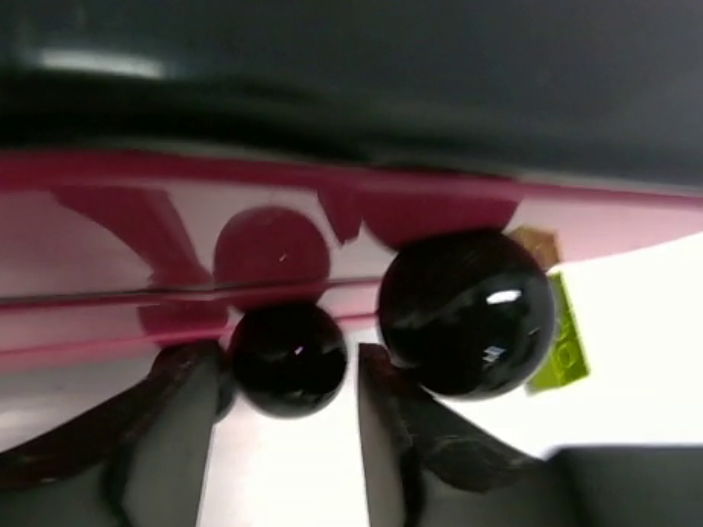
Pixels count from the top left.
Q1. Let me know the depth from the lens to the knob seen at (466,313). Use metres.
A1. 0.093

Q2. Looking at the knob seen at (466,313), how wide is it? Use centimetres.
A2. 2.9

